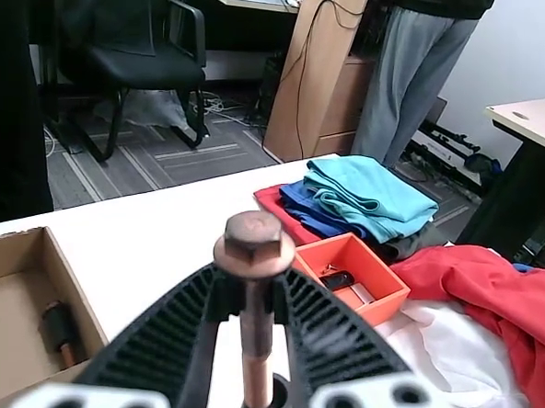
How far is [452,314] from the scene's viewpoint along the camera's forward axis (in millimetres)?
443

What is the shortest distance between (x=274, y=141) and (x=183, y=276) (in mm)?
1623

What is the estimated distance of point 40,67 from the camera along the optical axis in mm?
1654

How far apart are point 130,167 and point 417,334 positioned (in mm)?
1402

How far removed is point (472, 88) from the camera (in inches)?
85.49

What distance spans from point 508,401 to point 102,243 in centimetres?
44.1

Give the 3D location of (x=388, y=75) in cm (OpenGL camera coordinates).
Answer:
(44.6, 49.2, -158.6)

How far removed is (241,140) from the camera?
203.9 centimetres

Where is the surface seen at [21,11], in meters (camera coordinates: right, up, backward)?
(-0.435, 0.334, -0.716)

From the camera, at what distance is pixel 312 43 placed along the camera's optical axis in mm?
1730

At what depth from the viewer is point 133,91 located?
201.4cm

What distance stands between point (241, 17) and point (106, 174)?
3.450 feet

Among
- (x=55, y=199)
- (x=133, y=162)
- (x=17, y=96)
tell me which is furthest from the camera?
(x=133, y=162)

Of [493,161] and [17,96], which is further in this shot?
[493,161]

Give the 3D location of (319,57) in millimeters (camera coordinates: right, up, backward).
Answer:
(197, 609, -1717)

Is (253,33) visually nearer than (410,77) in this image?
No

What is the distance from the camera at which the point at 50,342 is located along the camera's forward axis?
0.357 meters

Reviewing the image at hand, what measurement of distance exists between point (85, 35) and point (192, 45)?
1.351ft

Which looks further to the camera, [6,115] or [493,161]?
[493,161]

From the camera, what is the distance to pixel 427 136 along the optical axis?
2281 mm

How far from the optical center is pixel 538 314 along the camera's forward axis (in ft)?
1.351

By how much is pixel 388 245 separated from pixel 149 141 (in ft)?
4.916

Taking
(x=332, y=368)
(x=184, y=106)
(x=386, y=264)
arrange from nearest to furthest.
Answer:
(x=332, y=368)
(x=386, y=264)
(x=184, y=106)
